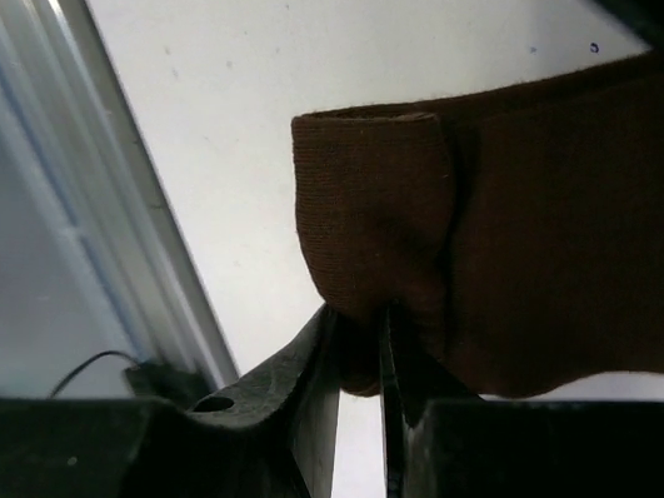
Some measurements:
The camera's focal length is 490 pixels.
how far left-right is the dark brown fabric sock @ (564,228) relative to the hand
right: 2.0 inches
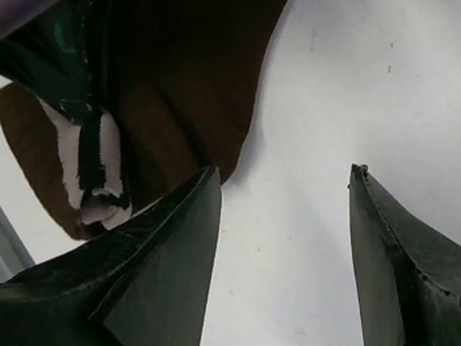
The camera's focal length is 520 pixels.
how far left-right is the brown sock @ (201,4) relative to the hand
left: 1.5 inches
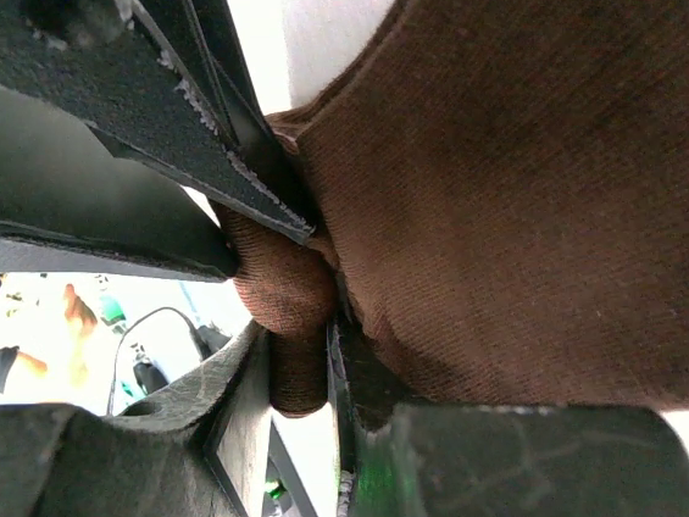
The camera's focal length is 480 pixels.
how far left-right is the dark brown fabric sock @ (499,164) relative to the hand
right: 1.4 inches
